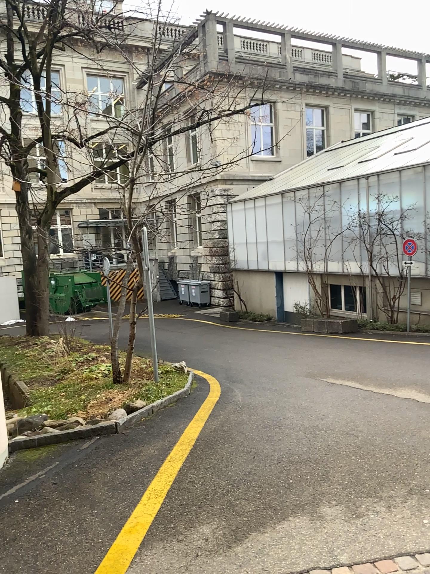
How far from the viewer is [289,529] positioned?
268 cm

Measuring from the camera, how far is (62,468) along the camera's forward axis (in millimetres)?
3645

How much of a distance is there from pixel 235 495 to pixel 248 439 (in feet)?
3.60

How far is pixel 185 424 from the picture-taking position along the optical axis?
462 cm

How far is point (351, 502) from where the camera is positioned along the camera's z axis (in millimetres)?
2957

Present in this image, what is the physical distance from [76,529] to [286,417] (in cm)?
252

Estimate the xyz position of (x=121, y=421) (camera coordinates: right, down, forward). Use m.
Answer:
(-0.92, 1.38, 4.69)

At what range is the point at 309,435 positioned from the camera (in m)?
4.23

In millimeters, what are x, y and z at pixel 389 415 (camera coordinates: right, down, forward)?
(1733, 1322, 4703)

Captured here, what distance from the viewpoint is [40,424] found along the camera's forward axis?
14.8ft

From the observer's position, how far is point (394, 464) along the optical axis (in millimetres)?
3531

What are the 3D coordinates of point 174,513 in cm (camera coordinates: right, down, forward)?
(-24, 142, 291)

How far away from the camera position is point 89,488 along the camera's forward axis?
3.28 m

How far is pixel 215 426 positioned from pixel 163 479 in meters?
1.35

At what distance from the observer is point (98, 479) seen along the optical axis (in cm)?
342
